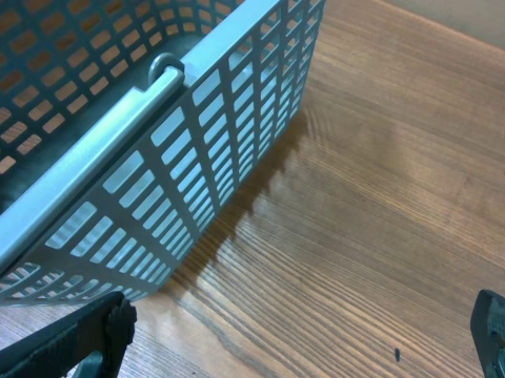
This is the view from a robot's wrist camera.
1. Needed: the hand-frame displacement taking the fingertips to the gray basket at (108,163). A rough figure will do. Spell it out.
Left: eight centimetres, then up: two centimetres, then forward: six centimetres.
